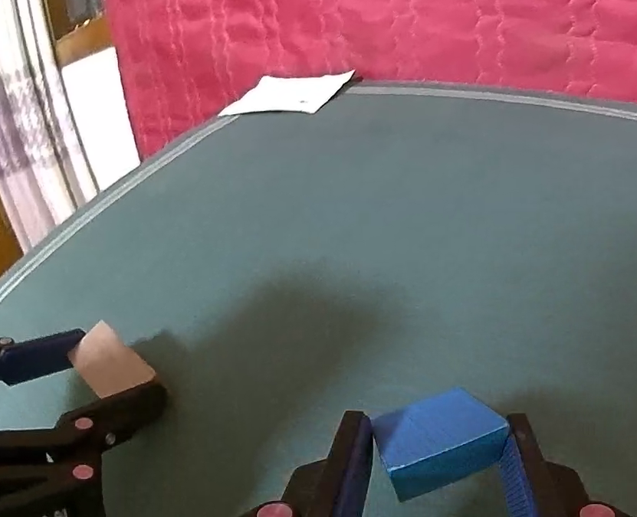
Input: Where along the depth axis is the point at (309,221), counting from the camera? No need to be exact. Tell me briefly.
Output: I'd estimate 307 mm.
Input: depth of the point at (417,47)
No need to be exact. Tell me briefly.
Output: It's about 494 mm away.
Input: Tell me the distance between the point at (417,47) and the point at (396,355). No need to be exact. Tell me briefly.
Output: Close to 416 mm.
